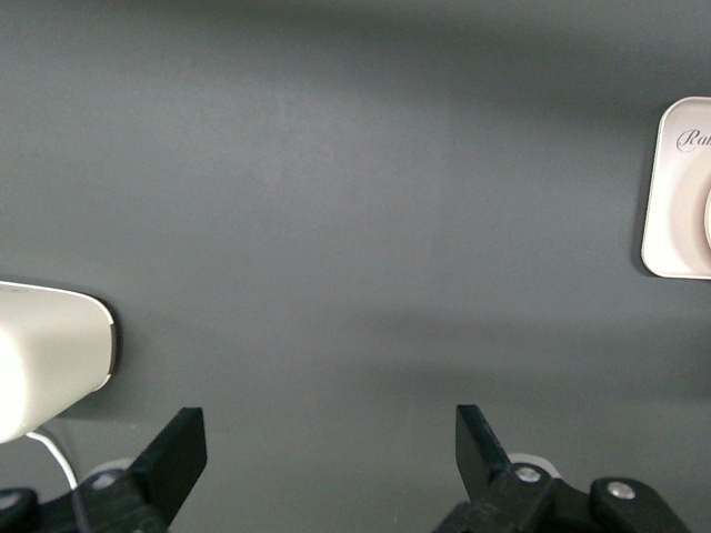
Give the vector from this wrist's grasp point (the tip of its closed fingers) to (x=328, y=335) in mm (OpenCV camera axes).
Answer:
(-31, 24, 410)

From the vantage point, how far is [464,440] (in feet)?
0.45

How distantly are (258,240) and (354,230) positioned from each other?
126 millimetres

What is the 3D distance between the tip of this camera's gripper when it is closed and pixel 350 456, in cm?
47.9

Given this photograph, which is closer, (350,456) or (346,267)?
(346,267)

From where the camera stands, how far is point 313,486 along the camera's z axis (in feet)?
2.00

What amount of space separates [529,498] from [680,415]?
2.128 ft

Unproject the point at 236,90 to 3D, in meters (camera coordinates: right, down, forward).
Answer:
(-0.152, -0.223, 0.529)

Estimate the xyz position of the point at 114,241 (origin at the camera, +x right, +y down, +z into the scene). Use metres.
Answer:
(-0.319, -0.039, 0.560)

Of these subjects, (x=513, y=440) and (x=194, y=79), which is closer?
(x=194, y=79)

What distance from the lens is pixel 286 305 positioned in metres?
0.57

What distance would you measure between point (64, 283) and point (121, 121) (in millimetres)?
228

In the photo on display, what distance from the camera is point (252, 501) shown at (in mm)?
614

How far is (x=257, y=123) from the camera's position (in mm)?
535

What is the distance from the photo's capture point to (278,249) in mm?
558

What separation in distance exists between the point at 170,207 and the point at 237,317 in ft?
0.54

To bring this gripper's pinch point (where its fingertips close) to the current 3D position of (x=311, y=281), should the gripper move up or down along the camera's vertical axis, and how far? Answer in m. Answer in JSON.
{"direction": "up", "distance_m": 0.049}

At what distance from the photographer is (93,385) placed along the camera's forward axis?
546 millimetres

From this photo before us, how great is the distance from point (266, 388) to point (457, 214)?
344 mm

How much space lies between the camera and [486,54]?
0.52 m

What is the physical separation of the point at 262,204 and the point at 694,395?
2.076ft

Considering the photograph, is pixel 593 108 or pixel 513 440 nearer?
pixel 593 108

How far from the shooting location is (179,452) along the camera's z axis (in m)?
0.13

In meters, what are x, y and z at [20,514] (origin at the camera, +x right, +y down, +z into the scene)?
(-0.075, 0.054, 0.095)

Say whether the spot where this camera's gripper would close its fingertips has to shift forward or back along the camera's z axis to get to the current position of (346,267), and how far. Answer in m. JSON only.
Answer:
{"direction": "forward", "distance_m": 0.396}
